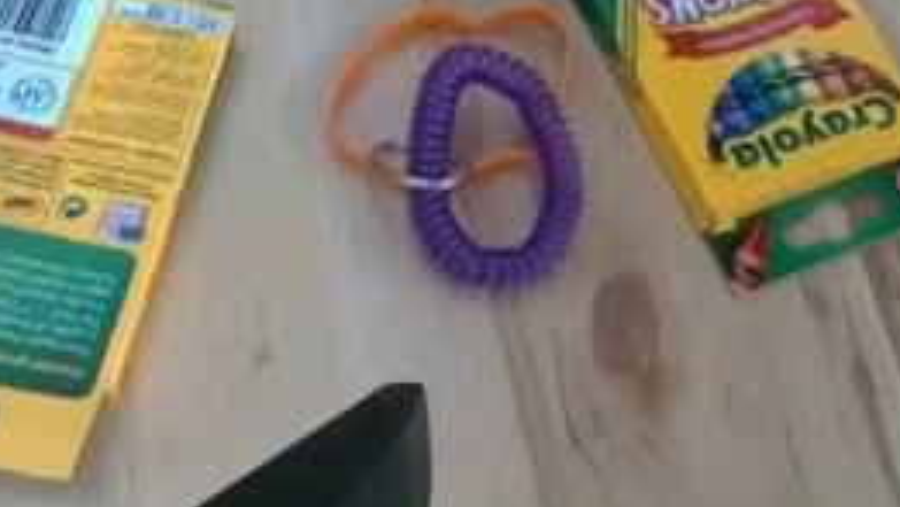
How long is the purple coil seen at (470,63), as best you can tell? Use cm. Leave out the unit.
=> 5.8
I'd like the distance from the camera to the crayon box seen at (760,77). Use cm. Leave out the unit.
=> 28.9
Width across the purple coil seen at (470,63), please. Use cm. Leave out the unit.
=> 4.0
